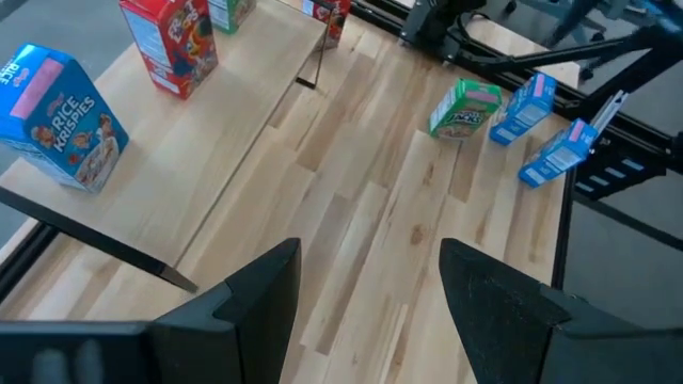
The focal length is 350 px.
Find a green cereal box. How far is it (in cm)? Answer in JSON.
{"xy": [473, 99], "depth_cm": 55.7}
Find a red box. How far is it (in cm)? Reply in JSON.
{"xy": [169, 22], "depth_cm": 32.3}
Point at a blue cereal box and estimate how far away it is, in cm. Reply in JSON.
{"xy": [527, 108], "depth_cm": 59.1}
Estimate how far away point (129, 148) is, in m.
0.380
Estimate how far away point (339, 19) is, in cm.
62.0
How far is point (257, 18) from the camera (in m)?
0.485
